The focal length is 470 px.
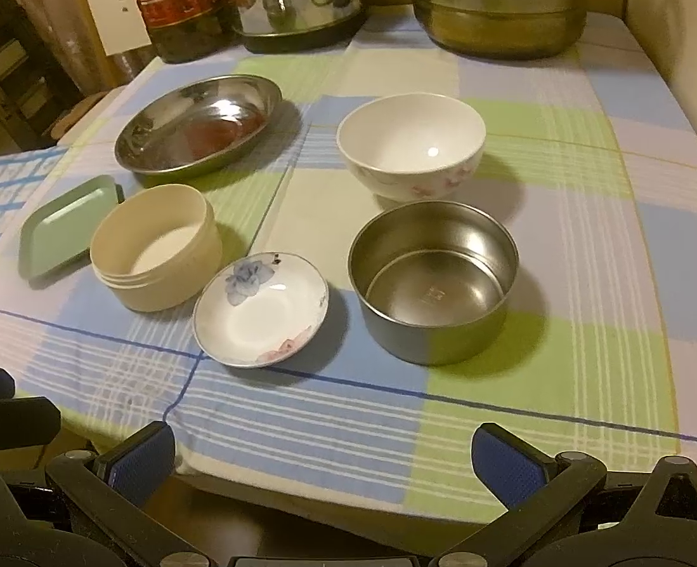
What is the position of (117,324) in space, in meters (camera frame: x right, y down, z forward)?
(-0.204, 0.034, 0.383)

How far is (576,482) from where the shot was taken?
0.252ft

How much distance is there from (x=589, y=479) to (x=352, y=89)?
0.569 meters

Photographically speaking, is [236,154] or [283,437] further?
[236,154]

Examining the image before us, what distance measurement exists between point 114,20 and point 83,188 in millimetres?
1356

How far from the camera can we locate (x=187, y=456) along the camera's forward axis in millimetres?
295

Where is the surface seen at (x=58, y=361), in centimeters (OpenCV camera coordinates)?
(-26.1, 6.8, 36.6)

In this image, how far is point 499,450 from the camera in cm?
11.5

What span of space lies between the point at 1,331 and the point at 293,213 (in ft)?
1.100

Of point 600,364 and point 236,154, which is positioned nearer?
point 600,364

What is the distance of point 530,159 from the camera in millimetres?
429

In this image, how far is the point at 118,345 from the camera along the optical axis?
1.207ft

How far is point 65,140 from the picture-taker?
1.382 metres

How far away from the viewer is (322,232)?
41.0cm

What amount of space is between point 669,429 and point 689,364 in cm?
5.6

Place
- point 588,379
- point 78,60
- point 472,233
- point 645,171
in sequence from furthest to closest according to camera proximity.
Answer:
point 78,60, point 645,171, point 472,233, point 588,379

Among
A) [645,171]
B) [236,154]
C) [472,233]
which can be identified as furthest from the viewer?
[236,154]

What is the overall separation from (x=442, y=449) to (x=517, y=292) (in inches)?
5.18

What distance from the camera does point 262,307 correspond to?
361 millimetres

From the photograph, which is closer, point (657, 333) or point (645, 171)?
point (657, 333)

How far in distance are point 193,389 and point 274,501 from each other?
0.340 feet

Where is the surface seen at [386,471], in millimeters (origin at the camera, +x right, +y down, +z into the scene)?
(24, 112, 269)

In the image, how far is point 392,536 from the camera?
0.878 ft
